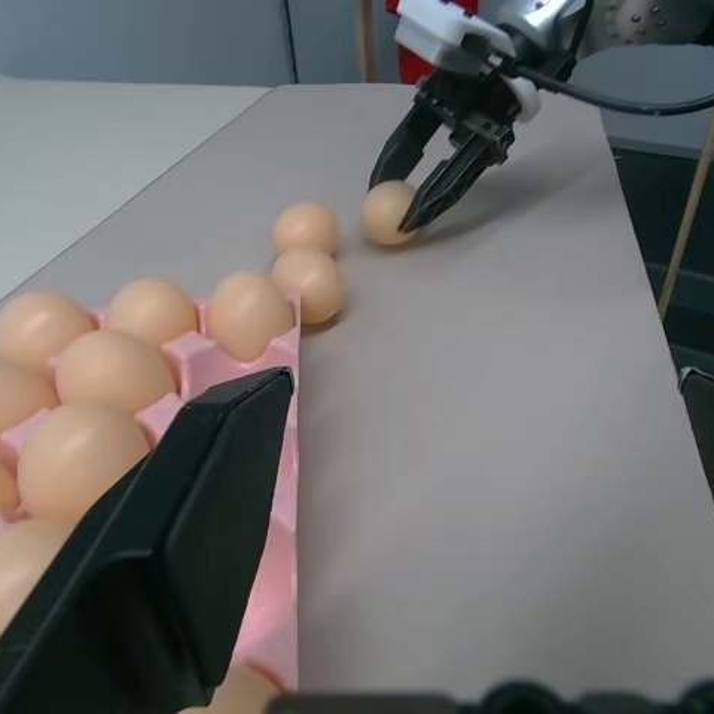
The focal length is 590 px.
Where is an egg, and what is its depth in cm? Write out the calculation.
Pixel: (106, 368)
Opposite edges: (58, 361), (173, 379)
Apparent span = √((173 - 58)² + (379 - 361)²) = 116 px
Actual span ≈ 4.0 cm
Depth = focal length × actual span / apparent span = 590 × 4.0 / 116 = 20.3 cm
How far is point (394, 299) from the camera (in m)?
0.338
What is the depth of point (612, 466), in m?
0.235
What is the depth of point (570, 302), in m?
0.332
